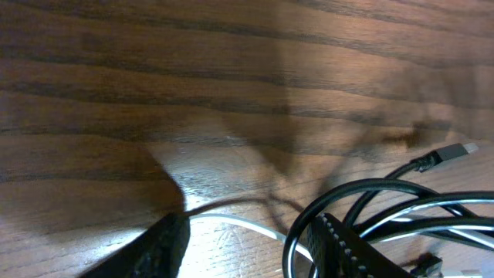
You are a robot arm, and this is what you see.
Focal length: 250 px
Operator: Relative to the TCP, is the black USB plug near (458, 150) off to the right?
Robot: yes
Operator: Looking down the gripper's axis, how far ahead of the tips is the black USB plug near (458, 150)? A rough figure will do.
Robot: 4 centimeters
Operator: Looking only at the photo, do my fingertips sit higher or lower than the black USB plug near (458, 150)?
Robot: lower
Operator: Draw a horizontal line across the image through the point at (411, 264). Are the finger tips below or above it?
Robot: above
